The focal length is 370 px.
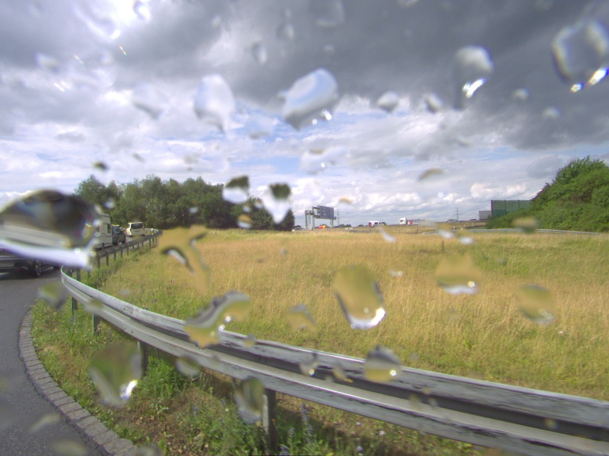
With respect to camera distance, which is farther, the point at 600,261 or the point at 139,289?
the point at 600,261

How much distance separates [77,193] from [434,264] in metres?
77.1

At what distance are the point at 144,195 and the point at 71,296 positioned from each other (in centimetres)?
7588

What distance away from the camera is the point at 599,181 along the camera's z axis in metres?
53.5

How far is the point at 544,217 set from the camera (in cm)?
5889

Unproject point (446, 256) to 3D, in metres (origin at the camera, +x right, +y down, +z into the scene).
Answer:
(8.39, 1.65, 22.75)

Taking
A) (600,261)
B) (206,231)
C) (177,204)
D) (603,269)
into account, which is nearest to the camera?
(603,269)

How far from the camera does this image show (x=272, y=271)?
14.9 m

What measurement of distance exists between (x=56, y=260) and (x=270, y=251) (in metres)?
11.2

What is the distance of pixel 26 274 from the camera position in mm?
12648

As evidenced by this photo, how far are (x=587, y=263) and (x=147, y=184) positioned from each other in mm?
75934

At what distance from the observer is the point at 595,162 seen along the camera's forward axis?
58805 mm

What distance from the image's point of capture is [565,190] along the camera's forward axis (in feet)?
204

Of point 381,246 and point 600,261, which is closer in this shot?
point 600,261

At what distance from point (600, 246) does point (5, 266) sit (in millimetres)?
32340

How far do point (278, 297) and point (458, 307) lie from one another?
173 inches

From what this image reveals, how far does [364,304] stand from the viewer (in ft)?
30.7

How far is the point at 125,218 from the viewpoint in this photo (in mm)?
72831

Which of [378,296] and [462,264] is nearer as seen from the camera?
[378,296]

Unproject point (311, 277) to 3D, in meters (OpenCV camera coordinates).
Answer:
(0.23, 1.77, 13.70)

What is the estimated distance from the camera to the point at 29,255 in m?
12.3

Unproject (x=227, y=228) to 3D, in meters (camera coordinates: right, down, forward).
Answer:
(-14.13, 0.12, 67.56)

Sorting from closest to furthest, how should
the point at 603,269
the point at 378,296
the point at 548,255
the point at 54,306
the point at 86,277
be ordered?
the point at 54,306 → the point at 378,296 → the point at 86,277 → the point at 603,269 → the point at 548,255
